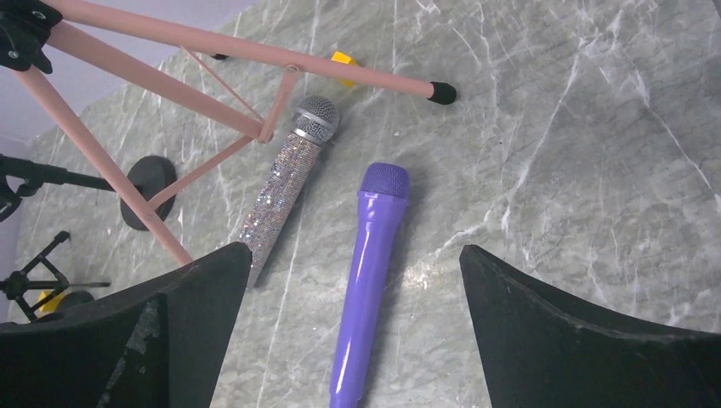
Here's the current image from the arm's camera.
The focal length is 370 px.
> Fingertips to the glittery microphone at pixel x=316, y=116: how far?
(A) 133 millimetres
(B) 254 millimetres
B
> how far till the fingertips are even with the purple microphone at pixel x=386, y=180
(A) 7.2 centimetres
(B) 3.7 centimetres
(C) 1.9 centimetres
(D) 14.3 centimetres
D
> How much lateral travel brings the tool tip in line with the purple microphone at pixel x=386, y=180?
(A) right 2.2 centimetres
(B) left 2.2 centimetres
A
